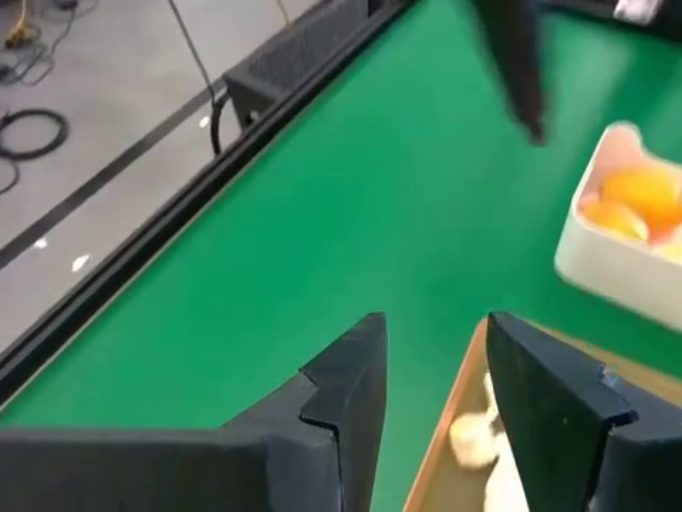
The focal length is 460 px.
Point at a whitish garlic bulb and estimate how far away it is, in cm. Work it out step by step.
Pixel: (471, 434)
Edges: (465, 414), (480, 467)
Apparent size = √((480 − 465)² + (467 − 414)²) = 55 px
Real size ≈ 3.5 cm
Depth = focal length × real size / apparent size = 460 × 3.5 / 55 = 29.3 cm
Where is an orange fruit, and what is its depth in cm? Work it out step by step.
Pixel: (641, 187)
Edges: (617, 170), (681, 222)
Apparent size = √((681 − 617)² + (222 − 170)²) = 82 px
Real size ≈ 7.2 cm
Depth = focal length × real size / apparent size = 460 × 7.2 / 82 = 40.4 cm
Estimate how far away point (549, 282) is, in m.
0.41
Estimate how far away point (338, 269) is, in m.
0.42
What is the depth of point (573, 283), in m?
0.41
